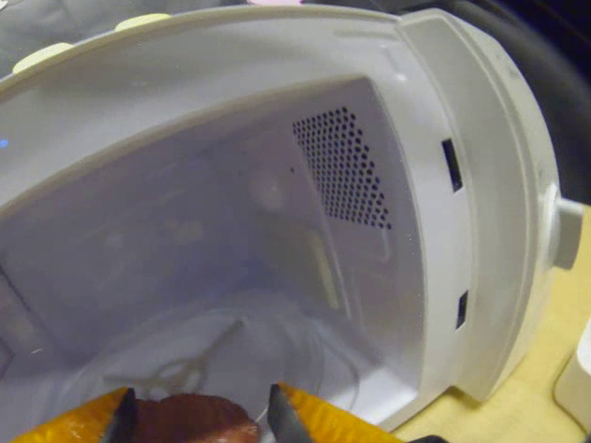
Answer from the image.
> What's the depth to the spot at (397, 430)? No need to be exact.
approx. 15 centimetres
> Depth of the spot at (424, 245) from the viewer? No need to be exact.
approx. 12 centimetres
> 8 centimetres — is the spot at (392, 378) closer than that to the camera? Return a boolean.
false
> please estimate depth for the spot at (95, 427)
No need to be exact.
approx. 6 centimetres
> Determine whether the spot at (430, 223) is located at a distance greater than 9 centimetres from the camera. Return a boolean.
true
